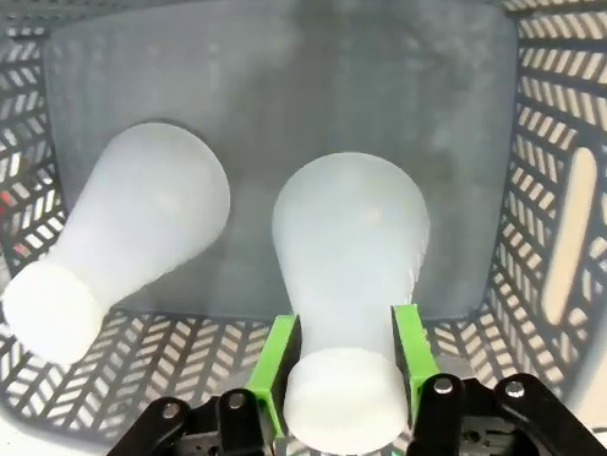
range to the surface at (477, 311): 28.2 cm
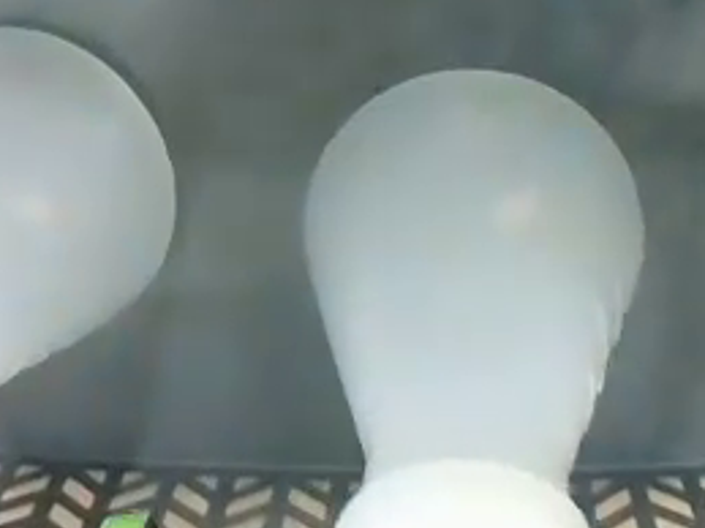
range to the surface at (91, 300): 23.0 cm
